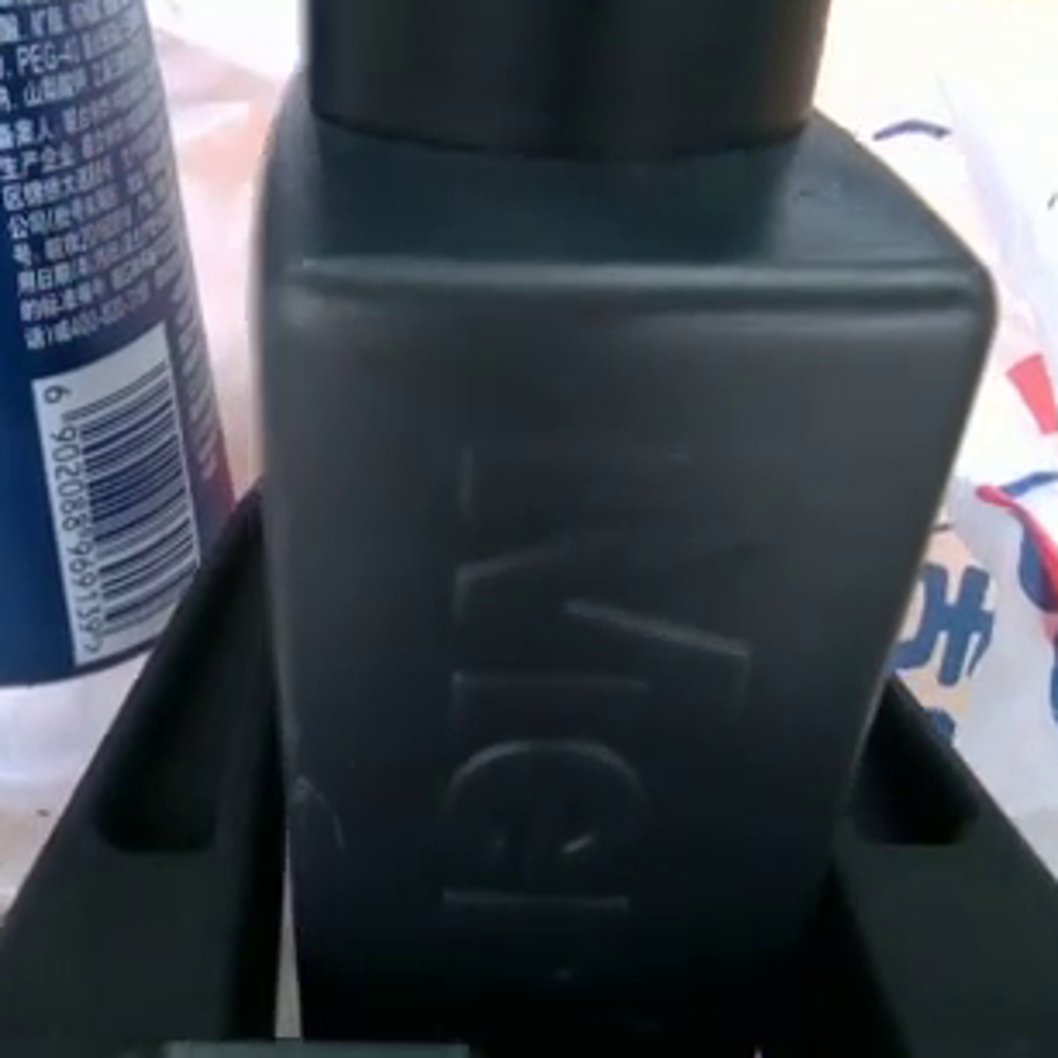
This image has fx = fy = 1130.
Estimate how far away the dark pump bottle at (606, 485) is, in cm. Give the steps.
True span ≈ 3.4 cm
Edge pixels: (270, 485), (939, 485)
Span in the image = 939 - 270 = 669 px
Distance from the camera = focal length * true span / span in the image = 1130 * 3.4 / 669 = 5.7 cm
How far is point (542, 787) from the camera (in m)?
0.07
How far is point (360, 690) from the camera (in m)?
0.06
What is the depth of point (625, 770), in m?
0.07
